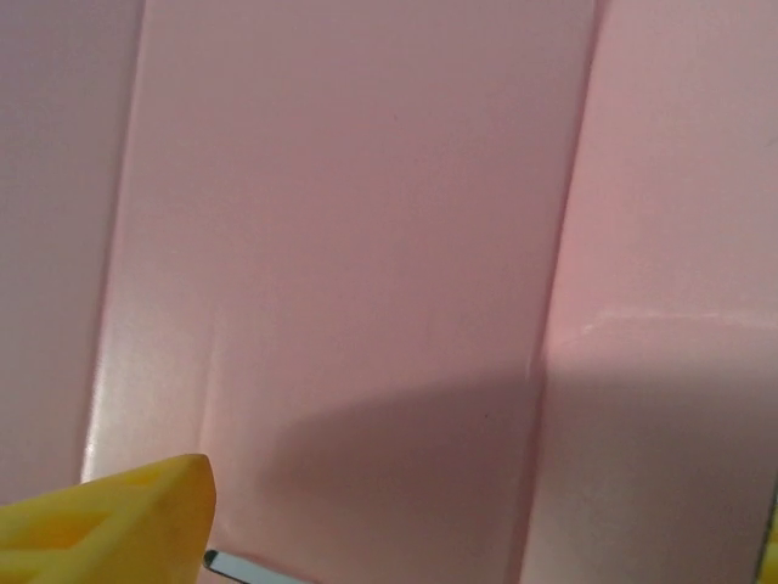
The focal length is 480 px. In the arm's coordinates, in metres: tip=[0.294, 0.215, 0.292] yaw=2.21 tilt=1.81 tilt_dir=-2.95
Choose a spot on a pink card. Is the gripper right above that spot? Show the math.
Pink card: pixel (366, 243)
Where the gripper would land: (458, 506)
Error right in the picture ≈ 0.036 m (measured in the arm's xy plane; from this camera angle, the point appears left of the landing spot)
Error up in the picture ≈ 0.002 m
Picture right, in the arm's axes = (cos(yaw), sin(yaw)) = (cos(2.21), sin(2.21)) = (-0.597, 0.803)
Picture up, in the arm's axes = (-sin(yaw), cos(yaw)) = (-0.803, -0.597)
Move = error right * picture right + error up * picture up = 0.036 * (-0.597, 0.803) + 0.002 * (-0.803, -0.597) = (-0.023, 0.028) m
Goal = tip + move = (0.294, 0.215) + (-0.023, 0.028) = (0.271, 0.243) m
Length of the move = sqrt((-0.023)^2 + 0.028^2) = 0.036 m
Lined up (within 0.02 m)? 0.036 >= 0.02, so no
